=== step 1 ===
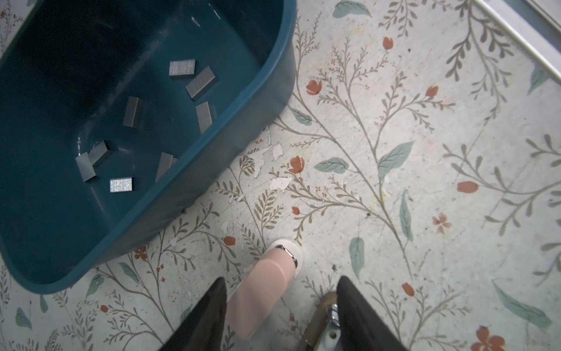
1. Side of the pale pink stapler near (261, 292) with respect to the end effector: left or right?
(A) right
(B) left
(B) left
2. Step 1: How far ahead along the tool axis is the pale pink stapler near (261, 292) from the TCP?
0.012m
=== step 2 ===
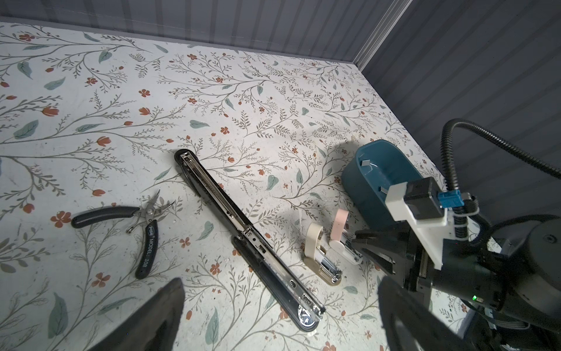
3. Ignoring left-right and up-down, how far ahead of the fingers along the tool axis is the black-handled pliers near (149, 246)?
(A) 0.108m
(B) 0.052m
(A) 0.108m
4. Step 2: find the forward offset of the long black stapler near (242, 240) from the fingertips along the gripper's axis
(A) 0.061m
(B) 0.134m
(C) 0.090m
(B) 0.134m
